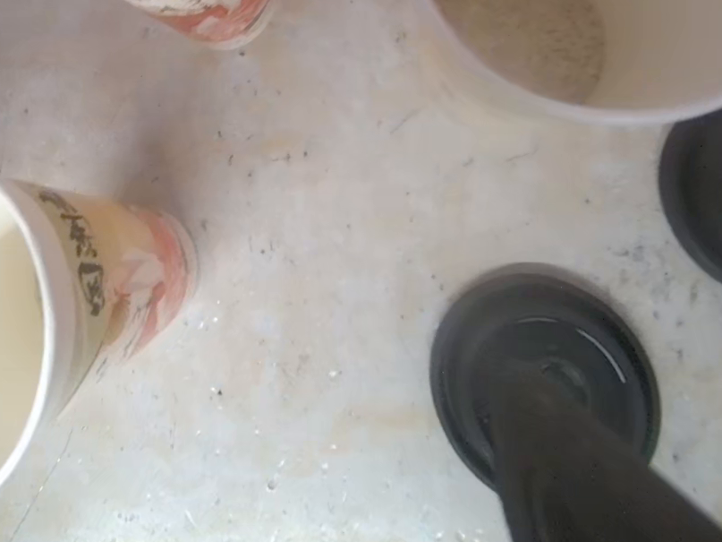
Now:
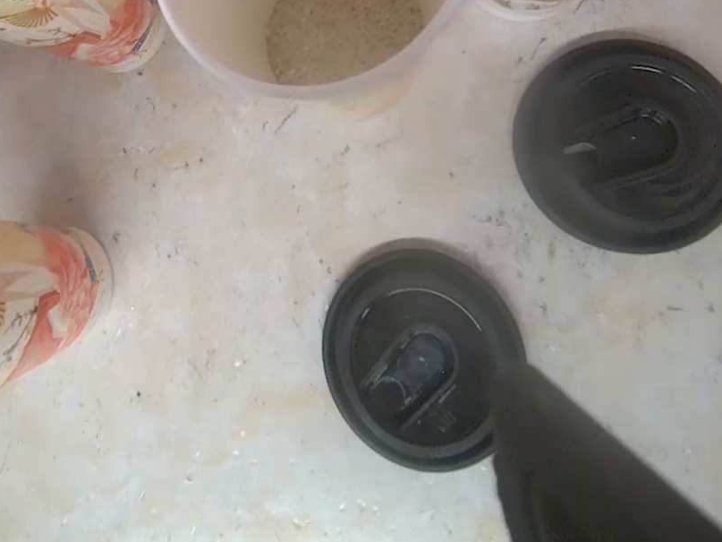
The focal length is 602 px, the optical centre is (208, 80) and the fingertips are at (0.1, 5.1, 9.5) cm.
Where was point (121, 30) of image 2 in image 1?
[246, 6]
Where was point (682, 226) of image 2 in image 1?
out of view
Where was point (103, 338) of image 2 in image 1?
[184, 329]
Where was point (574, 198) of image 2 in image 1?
out of view
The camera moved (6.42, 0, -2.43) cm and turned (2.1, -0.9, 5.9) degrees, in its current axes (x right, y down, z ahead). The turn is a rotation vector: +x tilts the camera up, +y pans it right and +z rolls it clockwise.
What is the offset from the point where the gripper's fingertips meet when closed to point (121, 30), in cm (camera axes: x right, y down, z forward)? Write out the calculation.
Same point in image 1: (246, 6)
Lens distortion: small
Without the rotation = (246, 6) rotated by (-2.1, 0.9, -5.9) degrees = (249, 24)
Parallax in x = 249 - 121 = 128 px
Pixels from centre = 249 - 208 = 41 px
Depth = (focal length * move right - pixels from centre * move ahead) / parallax = (602 * 6.42 - 41 * (-2.43)) / 128 = (3864.84 - (-99.63)) / 128 = 3964.47 / 128 = 31.0 cm
Right of the camera ≈ -4.5 cm
Down from the camera ≈ -2.4 cm
Offset = (right, down, depth) - fingertips = (-4.5, -2.4, 31.0) - (0.1, 5.1, 9.5) = (-4.6, -7.5, 21.5) cm
Between the fingers? no
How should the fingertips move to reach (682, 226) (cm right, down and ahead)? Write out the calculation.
Same point in image 1: out of view, so can't triangulate
Depth ≈ 25.3 cm
Right of the camera ≈ 20.0 cm
Down from the camera ≈ 5.7 cm
Offset = (right, down, depth) - fingertips = (20.0, 5.7, 25.3) - (0.1, 5.1, 9.5) = (19.9, 0.6, 15.8) cm
Between the fingers? no
